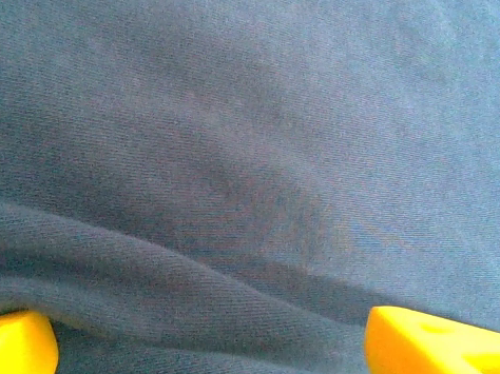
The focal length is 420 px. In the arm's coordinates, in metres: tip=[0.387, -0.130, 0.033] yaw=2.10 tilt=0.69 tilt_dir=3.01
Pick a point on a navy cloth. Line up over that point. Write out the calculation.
Navy cloth: pixel (208, 131)
Where the gripper would land: (194, 324)
Offset right in the picture ~ 0.009 m
Offset up in the picture ~ 0.048 m
Picture right, in the arm's axes = (cos(yaw), sin(yaw)) = (cos(2.10), sin(2.10)) = (-0.505, 0.863)
Picture up, in the arm's axes = (-sin(yaw), cos(yaw)) = (-0.863, -0.505)
Move = offset right * picture right + offset up * picture up = 0.009 * (-0.505, 0.863) + 0.048 * (-0.863, -0.505) = (-0.046, -0.016) m
New position = tip + move = (0.387, -0.130) + (-0.046, -0.016) = (0.341, -0.146) m
Distance to move = sqrt((-0.046)**2 + (-0.016)**2) = 0.049 m
Lined up already (within 0.02 m)? 0.049 >= 0.02, so no
